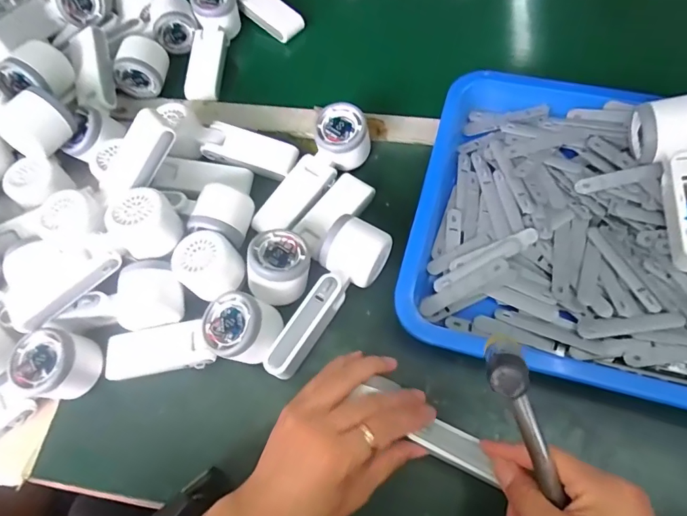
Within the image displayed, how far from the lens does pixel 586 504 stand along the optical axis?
0.28 metres

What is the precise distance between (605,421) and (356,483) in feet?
0.77

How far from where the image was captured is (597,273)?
43.1cm

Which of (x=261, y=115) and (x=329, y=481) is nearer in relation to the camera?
(x=329, y=481)

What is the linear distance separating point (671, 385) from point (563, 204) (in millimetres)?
189

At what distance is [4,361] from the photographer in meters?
0.40

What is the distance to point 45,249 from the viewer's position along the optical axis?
0.44 metres

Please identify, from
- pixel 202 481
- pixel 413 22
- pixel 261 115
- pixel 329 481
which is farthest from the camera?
pixel 413 22

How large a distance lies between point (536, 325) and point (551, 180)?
161mm

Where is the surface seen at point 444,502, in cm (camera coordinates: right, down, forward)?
(8.3, 20.0, 37.1)

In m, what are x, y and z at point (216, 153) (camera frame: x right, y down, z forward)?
(-0.142, -0.118, 0.508)

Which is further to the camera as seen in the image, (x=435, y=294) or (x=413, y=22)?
(x=413, y=22)

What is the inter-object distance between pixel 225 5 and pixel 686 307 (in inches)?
25.10

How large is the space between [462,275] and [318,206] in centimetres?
16.4

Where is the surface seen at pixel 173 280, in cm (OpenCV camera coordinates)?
(-16.2, 2.2, 43.1)

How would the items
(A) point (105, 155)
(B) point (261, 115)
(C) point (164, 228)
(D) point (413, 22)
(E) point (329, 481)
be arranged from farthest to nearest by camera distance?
(D) point (413, 22), (B) point (261, 115), (A) point (105, 155), (C) point (164, 228), (E) point (329, 481)

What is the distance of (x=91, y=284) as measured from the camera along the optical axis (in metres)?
0.42

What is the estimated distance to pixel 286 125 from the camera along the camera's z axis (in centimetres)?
56.1

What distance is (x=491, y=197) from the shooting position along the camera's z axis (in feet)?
1.59

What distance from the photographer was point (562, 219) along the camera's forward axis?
460mm

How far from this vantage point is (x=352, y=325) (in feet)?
1.45

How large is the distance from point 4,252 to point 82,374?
154mm

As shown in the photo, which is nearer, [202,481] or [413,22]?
[202,481]
